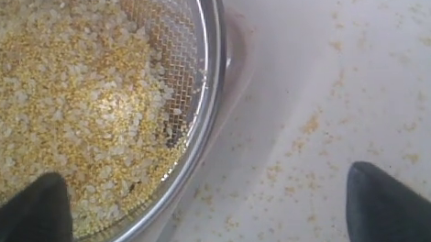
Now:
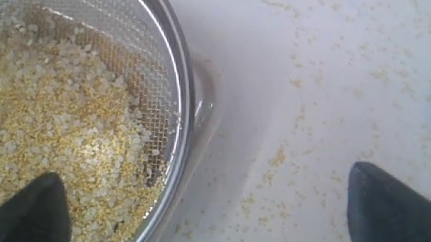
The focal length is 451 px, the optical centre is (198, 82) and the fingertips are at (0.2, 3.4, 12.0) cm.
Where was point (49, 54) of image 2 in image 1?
out of view
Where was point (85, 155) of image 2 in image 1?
[102, 110]
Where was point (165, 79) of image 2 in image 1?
[191, 33]
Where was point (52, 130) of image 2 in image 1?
[67, 81]
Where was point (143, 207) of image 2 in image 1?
[162, 169]
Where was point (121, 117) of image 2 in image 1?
[141, 72]
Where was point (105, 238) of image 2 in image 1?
[120, 199]
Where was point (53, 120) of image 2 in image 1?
[68, 70]
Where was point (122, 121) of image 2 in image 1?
[142, 76]
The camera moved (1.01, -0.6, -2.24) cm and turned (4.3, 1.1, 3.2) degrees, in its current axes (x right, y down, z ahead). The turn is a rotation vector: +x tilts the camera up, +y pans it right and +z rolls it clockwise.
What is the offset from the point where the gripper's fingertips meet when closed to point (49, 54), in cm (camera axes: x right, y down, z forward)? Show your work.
In image 1: out of view, so can't triangulate
Estimated depth ≈ 26.5 cm
Right of the camera = (x − centre x) × depth / focal length = (49 − 198) × 26.5 / 451 = -8.8 cm
Down from the camera = (y − centre y) × depth / focal length = (54 − 82) × 26.5 / 451 = -1.6 cm
Offset = (right, down, depth) − fingertips = (-8.8, -1.6, 26.5) − (0.2, 3.4, 12.0) = (-9.0, -5.0, 14.5) cm
Between the fingers? no
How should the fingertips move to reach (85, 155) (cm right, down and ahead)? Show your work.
In image 1: (102, 110)
Lens distortion: small, but the shift is too small to rely on once the turn is undone
Estimated depth ≈ 24.8 cm
Right of the camera = (x − centre x) × depth / focal length = (85 − 198) × 24.8 / 451 = -6.2 cm
Down from the camera = (y − centre y) × depth / focal length = (155 − 82) × 24.8 / 451 = 4.0 cm
Offset = (right, down, depth) − fingertips = (-6.2, 4.0, 24.8) − (0.2, 3.4, 12.0) = (-6.4, 0.6, 12.8) cm
Between the fingers? no
